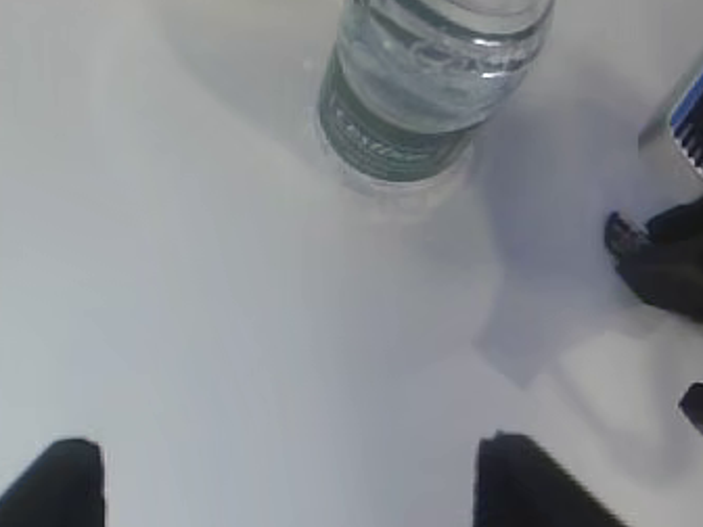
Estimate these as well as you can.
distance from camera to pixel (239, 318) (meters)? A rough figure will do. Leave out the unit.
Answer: 0.38
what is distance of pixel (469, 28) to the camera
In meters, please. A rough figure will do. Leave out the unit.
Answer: 0.27
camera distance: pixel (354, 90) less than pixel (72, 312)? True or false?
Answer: true
